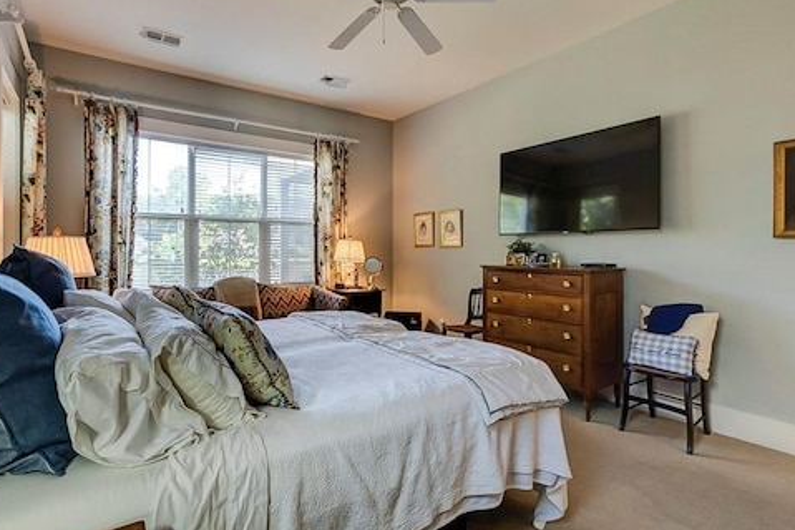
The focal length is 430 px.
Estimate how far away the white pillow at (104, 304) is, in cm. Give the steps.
Edge pixels: (63, 299), (132, 317)
True span ≈ 30.0 cm
Span in the image = sqrt((132 - 63)^2 + (317 - 299)^2) = 71 px
Distance from the camera = focal length * true span / span in the image = 430 * 30.0 / 71 = 181.7 cm
